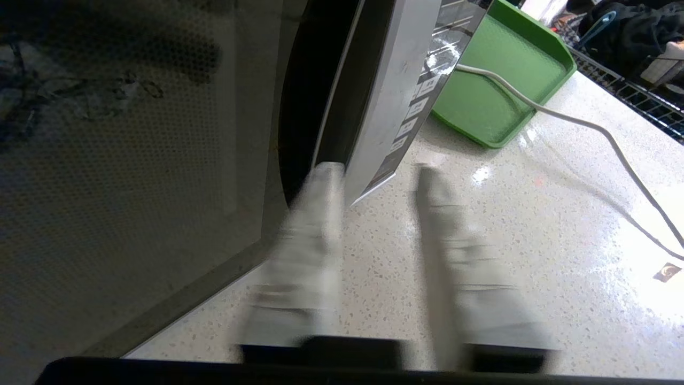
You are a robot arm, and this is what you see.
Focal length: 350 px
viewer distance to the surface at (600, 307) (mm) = 355
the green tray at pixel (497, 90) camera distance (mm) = 513
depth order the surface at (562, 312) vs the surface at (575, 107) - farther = surface at (575, 107)
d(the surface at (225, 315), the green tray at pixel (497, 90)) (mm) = 480
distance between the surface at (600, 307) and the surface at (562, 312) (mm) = 54
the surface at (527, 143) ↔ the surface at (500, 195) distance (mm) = 120
